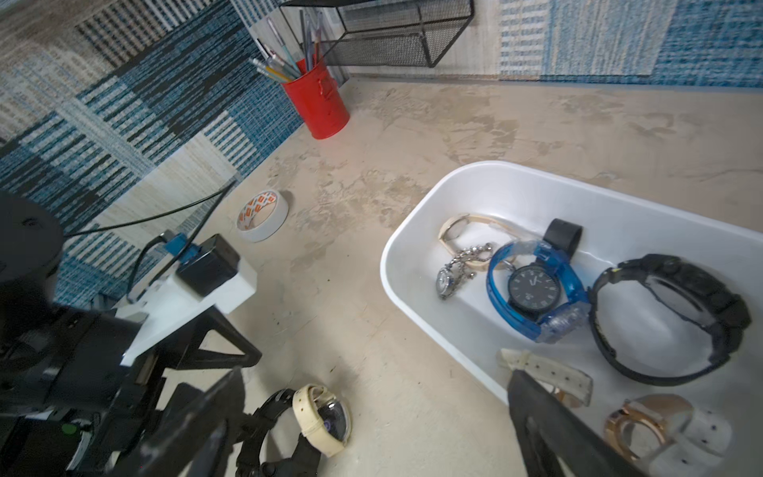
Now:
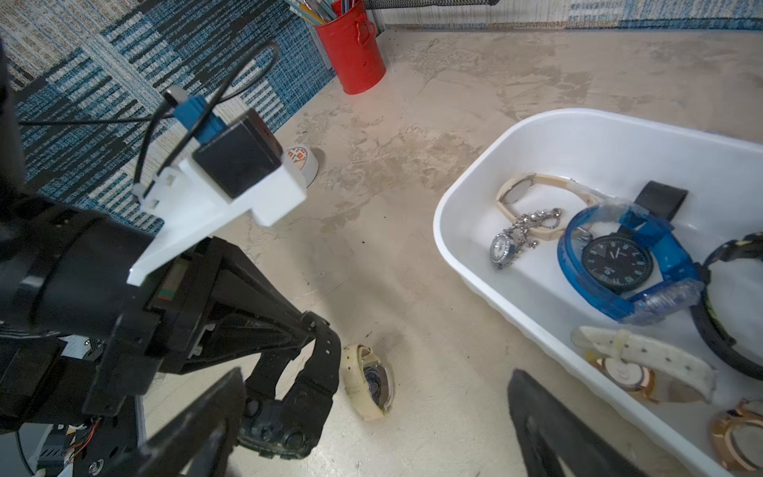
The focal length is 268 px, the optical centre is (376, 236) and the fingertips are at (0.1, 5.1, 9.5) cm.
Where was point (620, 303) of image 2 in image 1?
[530, 325]
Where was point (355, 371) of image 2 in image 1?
[308, 411]
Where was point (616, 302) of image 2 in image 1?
[527, 325]
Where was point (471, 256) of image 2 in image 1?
[418, 290]
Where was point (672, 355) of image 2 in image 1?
[556, 369]
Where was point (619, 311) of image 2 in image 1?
[532, 332]
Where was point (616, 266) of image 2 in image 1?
[534, 292]
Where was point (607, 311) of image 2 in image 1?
[524, 333]
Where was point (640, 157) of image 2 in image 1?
[546, 201]
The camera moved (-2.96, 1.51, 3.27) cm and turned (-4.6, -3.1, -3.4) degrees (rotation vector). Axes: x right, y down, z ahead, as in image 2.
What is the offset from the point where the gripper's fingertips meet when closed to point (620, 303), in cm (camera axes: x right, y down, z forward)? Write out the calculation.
Same point in image 1: (530, 325)
Lens distortion: small
Without the rotation = (530, 325) rotated by (4.6, 3.1, 3.4) degrees = (541, 314)
Parallax in x = 541 − 620 = -79 px
Pixels from centre = 541 − 376 = 165 px
Depth = (focal length × move right − pixels from centre × move ahead) / parallax = (268 × (-2.96) − 165 × 3.27) / (-79) = (-793.28 − 539.55) / (-79) = -1332.83 / (-79) = 16.9 cm
Right of the camera ≈ 15.4 cm
Down from the camera ≈ 3.9 cm
From the fingertips = (right, down, depth) − fingertips = (15.4, 3.9, 16.9) − (0.1, 5.1, 9.5) = (15.3, -1.2, 7.4) cm
Between the fingers? no
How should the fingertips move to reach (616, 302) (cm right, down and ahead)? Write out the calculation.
Same point in image 1: (527, 325)
Lens distortion: small
Without the rotation = (527, 325) rotated by (4.6, 3.1, 3.4) degrees = (538, 313)
Parallax in x = 538 − 616 = -78 px
Pixels from centre = 538 − 376 = 162 px
Depth = (focal length × move right − pixels from centre × move ahead) / parallax = (268 × (-2.96) − 162 × 3.27) / (-78) = (-793.28 − 529.74) / (-78) = -1323.02 / (-78) = 17.0 cm
Right of the camera ≈ 15.2 cm
Down from the camera ≈ 3.9 cm
From the fingertips = (right, down, depth) − fingertips = (15.2, 3.9, 17.0) − (0.1, 5.1, 9.5) = (15.1, -1.2, 7.5) cm
Between the fingers? no
